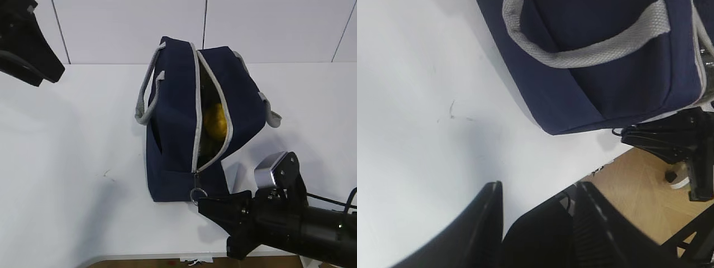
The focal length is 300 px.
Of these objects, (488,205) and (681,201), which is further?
(681,201)

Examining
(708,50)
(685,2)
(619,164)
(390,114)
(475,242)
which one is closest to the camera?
(475,242)

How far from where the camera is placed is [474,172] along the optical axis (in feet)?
1.180

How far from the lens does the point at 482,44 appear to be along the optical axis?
36.3 centimetres

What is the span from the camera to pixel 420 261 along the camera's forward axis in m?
0.068

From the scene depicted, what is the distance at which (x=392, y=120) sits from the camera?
1.073 feet

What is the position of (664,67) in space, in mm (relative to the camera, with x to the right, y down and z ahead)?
(89, -46, 208)

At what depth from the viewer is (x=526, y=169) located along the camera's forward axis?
385 mm

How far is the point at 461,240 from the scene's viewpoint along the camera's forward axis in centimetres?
7.8

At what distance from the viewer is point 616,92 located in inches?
9.86

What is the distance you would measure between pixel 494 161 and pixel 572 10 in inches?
7.86

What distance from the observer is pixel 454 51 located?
35.1 centimetres

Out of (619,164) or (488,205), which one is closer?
(488,205)

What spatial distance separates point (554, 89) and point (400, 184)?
19.5 centimetres

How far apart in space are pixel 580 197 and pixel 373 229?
0.295 metres

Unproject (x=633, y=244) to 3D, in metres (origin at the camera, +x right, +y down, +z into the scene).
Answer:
(0.024, 0.027, 0.076)

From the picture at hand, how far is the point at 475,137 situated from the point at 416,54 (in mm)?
114

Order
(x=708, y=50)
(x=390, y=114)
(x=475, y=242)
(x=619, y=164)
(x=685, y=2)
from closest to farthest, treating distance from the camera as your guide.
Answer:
(x=475, y=242)
(x=685, y=2)
(x=708, y=50)
(x=390, y=114)
(x=619, y=164)

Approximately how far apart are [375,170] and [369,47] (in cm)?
13.0

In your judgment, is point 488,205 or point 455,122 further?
point 455,122

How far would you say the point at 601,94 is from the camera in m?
0.265

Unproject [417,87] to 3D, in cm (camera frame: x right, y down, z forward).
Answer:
(-13.2, -5.2, 33.6)

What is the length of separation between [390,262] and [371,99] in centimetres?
17.4
